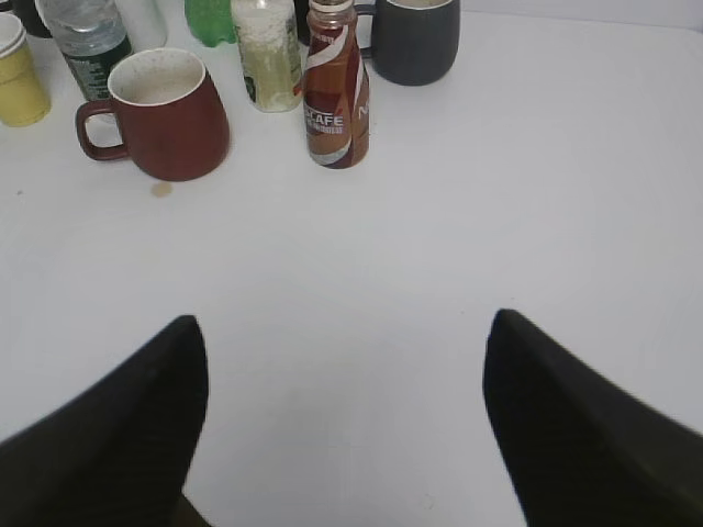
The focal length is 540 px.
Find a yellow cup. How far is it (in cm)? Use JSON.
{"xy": [25, 103], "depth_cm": 50.5}
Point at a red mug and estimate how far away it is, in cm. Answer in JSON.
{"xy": [159, 112], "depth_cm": 41.6}
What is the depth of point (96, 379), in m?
0.368
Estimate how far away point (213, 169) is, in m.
0.482
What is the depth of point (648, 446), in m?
0.071
